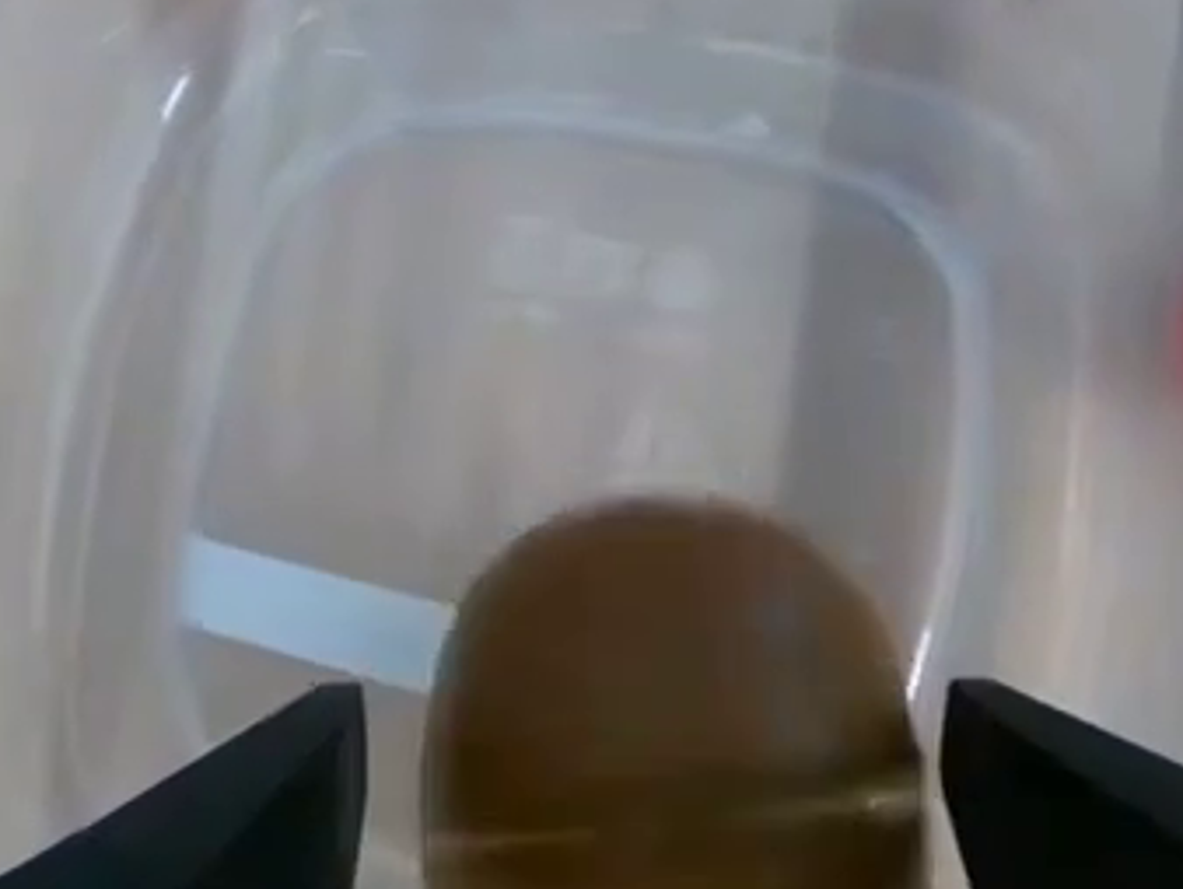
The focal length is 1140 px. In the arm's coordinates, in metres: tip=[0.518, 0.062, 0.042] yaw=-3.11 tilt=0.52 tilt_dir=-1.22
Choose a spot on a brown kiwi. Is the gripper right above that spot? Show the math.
Brown kiwi: pixel (673, 869)
Going straight down, the gripper lands at: (666, 730)
Error right in the image ≈ 0.002 m
Error up in the image ≈ -0.012 m
Image right, in the arm's axes = (cos(yaw), sin(yaw)) = (cos(-3.11), sin(-3.11)) = (-1.000, -0.032)
Image up, in the arm's axes = (-sin(yaw), cos(yaw)) = (0.032, -1.000)
Move = error right × image right + error up × image up = 0.002 × (-1.000, -0.032) + (-0.012) × (0.032, -1.000) = (-0.002, 0.012) m
Goal = tip + move = (0.518, 0.062) + (-0.002, 0.012) = (0.516, 0.074) m
Length of the move = √((-0.002)² + 0.012²) = 0.012 m
Lined up (within 0.02 m)? 0.012 < 0.02, so yes
